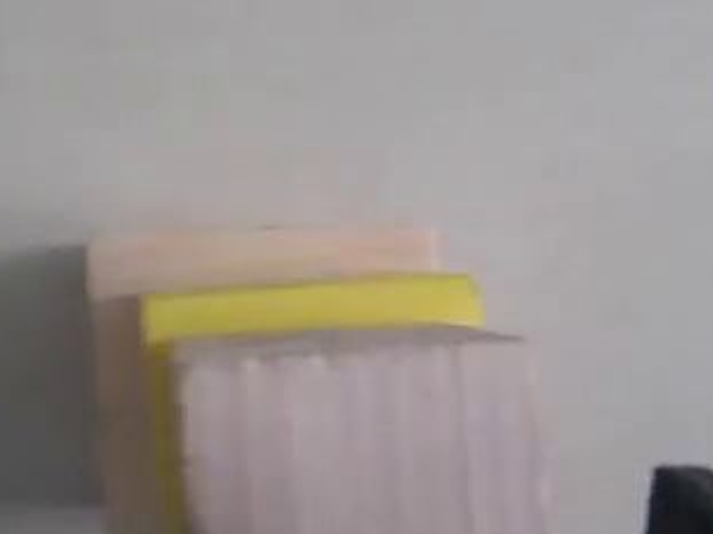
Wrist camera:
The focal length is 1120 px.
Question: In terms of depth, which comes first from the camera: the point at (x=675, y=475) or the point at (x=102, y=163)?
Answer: point at (x=675, y=475)

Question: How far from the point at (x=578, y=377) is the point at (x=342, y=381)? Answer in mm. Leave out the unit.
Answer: 214

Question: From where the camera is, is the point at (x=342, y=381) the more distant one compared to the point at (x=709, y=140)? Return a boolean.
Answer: false

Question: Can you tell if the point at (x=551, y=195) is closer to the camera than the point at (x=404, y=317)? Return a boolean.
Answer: false

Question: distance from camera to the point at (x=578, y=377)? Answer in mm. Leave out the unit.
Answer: 350

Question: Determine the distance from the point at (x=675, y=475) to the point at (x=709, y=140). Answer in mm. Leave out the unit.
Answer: 258

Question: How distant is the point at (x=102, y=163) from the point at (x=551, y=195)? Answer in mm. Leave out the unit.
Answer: 135

